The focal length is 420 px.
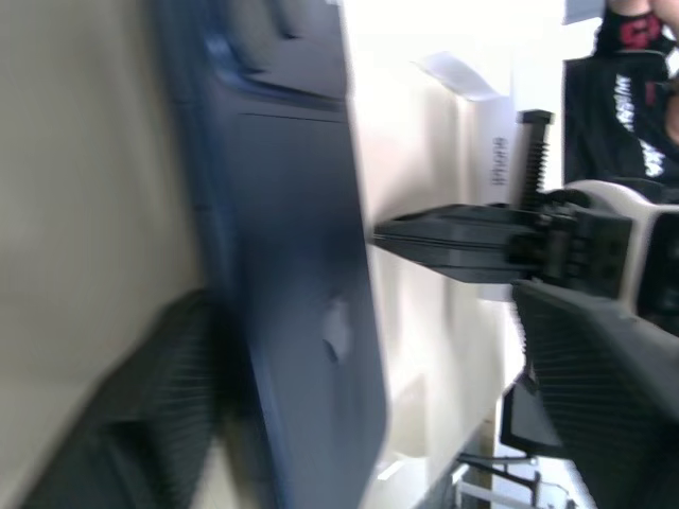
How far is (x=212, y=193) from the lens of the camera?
77mm

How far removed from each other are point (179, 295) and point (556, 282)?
15.3cm

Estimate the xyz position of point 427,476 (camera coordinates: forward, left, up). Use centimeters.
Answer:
(22.2, -4.7, -11.7)

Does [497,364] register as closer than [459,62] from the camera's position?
No

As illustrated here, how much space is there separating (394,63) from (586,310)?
0.140 m

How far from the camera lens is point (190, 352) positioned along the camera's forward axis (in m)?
0.070

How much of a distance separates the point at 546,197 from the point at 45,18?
190 millimetres

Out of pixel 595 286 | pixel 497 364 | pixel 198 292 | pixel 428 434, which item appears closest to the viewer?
pixel 198 292

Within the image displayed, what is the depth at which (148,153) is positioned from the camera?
0.084 metres

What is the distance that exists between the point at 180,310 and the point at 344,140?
0.074m

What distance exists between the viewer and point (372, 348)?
14.8 centimetres

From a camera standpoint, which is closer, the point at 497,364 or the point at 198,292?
the point at 198,292

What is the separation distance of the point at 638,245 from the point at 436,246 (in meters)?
0.075

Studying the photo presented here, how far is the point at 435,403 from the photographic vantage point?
9.25 inches

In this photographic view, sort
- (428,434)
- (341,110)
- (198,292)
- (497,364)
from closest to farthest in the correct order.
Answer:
1. (198,292)
2. (341,110)
3. (428,434)
4. (497,364)

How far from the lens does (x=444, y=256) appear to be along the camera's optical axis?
0.165 m

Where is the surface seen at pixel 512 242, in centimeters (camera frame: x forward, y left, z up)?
(17.6, -7.3, 0.6)

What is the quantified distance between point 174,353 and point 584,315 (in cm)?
6.9

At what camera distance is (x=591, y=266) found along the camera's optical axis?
167mm

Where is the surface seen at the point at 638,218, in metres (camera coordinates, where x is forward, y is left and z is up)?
(0.158, -0.114, 0.015)

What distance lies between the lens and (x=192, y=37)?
0.073m

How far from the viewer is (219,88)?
7.7 centimetres
